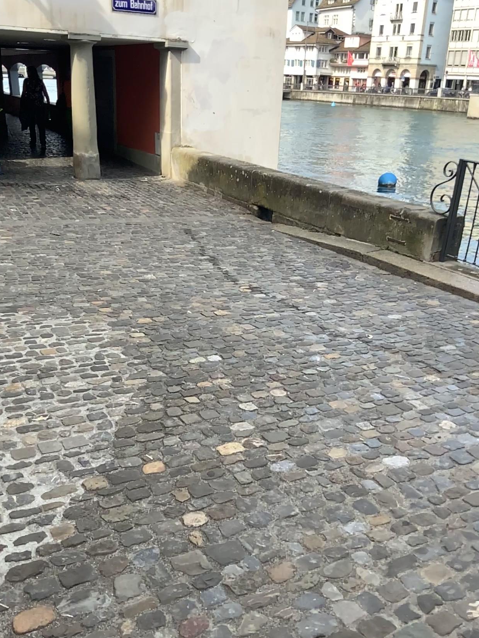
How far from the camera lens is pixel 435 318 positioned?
4.89m

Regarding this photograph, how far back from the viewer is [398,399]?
3.45 metres

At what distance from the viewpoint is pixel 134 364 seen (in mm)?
3636

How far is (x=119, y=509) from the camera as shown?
7.70 feet

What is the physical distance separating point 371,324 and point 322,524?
8.26ft

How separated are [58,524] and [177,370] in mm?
1462

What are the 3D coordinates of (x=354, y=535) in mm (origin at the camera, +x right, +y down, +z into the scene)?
(430, 811, 2290)

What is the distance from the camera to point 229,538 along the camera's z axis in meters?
2.23

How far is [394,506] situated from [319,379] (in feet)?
4.06

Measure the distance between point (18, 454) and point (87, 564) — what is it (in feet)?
2.56

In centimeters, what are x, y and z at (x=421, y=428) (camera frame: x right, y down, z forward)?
(93, 56, 314)

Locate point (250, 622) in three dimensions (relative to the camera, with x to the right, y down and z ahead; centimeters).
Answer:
(3, 93, 188)

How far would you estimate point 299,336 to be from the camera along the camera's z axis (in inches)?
169

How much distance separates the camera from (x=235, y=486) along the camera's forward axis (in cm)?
253

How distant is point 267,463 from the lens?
2716 millimetres

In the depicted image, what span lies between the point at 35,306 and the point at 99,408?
1.60m

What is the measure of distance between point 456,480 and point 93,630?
166cm

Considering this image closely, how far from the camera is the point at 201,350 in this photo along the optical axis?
3.92m
